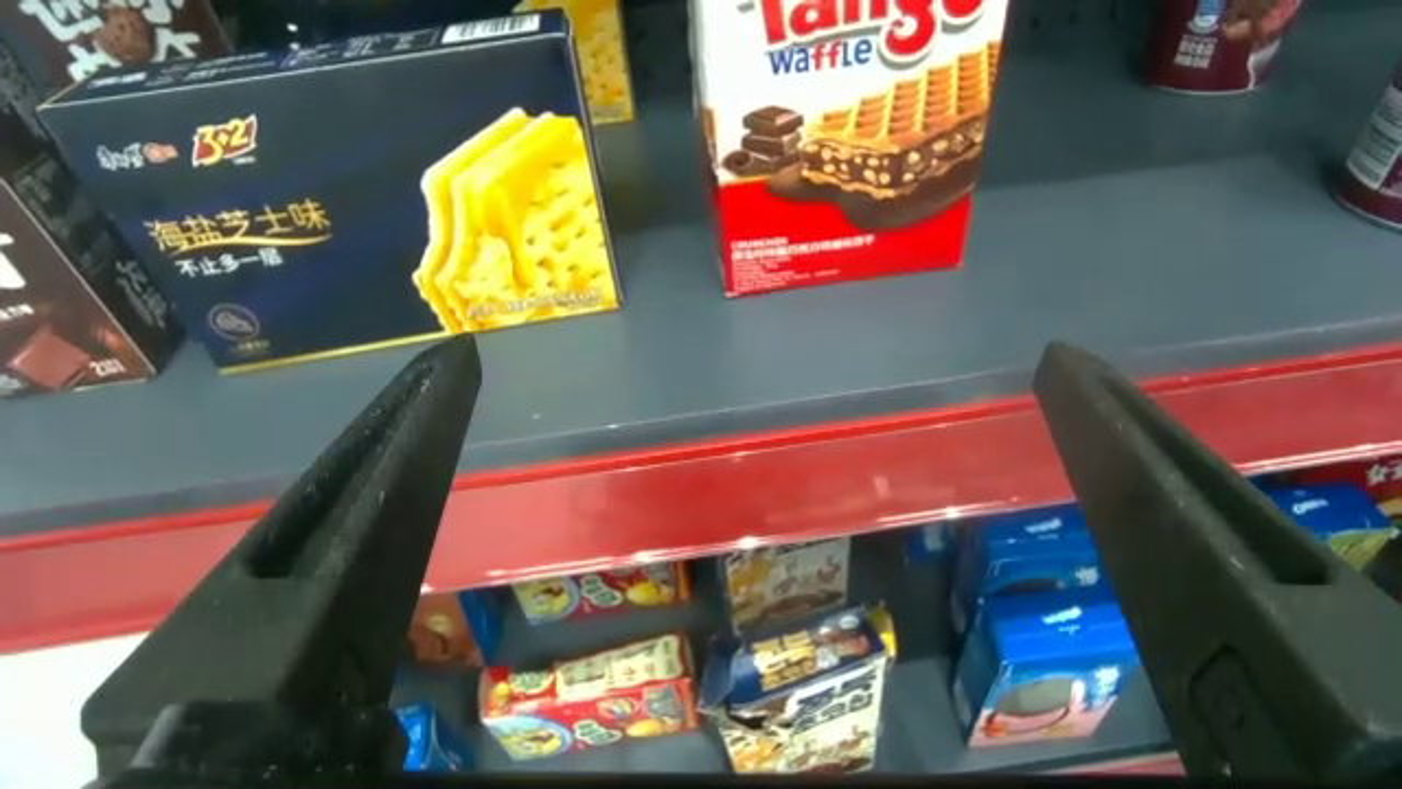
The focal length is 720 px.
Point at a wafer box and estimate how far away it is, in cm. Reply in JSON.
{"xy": [844, 132], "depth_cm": 24.5}
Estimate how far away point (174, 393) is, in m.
0.283
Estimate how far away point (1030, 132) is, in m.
0.373
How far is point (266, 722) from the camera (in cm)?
6.3
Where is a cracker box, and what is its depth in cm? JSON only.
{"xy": [351, 209], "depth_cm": 24.4}
